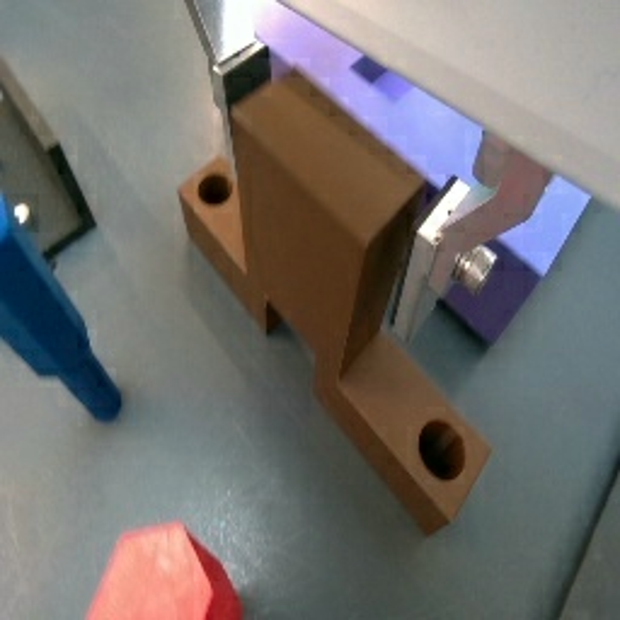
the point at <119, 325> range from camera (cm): 20.4
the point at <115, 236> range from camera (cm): 22.8
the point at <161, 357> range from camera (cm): 19.8
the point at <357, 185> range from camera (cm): 11.3
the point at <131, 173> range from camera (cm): 25.0
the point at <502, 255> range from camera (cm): 17.0
